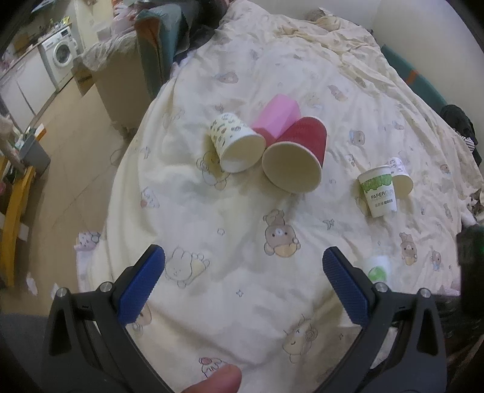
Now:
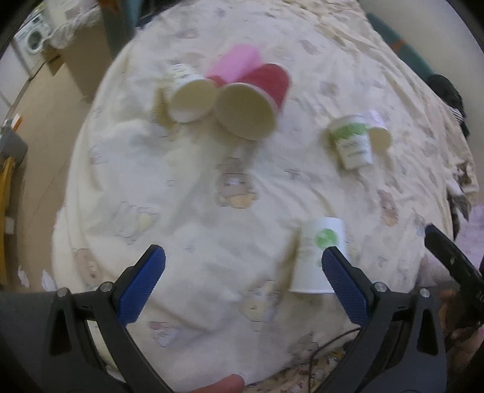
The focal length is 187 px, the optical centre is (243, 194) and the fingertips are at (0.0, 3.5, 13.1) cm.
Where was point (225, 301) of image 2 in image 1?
[270, 338]
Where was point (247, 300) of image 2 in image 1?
[288, 337]
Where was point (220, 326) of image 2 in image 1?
[265, 361]
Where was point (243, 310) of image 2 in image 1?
[284, 346]
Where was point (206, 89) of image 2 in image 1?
[257, 144]
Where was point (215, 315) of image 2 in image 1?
[260, 351]
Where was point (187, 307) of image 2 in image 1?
[236, 344]
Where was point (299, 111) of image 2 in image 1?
[332, 163]
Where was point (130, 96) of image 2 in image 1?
[179, 140]
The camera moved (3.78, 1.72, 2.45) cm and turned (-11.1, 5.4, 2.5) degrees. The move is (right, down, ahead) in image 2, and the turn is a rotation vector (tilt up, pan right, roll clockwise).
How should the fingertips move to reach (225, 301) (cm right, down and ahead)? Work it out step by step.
In image 1: (270, 338)
Lens distortion: too large to triangulate
Depth: about 16.2 cm
Right of the camera: about -1.7 cm
Down from the camera: about 10.6 cm
From the fingertips = (right, down, depth) - fingertips = (-1.7, 10.6, 16.2) - (0.0, 3.5, 13.1) = (-1.7, 7.1, 3.1) cm
If I closed now, would that point be between the fingertips? no
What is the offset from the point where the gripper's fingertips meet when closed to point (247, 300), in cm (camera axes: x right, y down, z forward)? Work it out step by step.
In image 1: (288, 337)
Lens distortion: too large to triangulate
Depth: about 17.2 cm
Right of the camera: about 0.4 cm
Down from the camera: about 11.0 cm
From the fingertips = (right, down, depth) - fingertips = (0.4, 11.0, 17.2) - (0.0, 3.5, 13.1) = (0.4, 7.5, 4.1) cm
If I closed now, would that point be between the fingertips? no
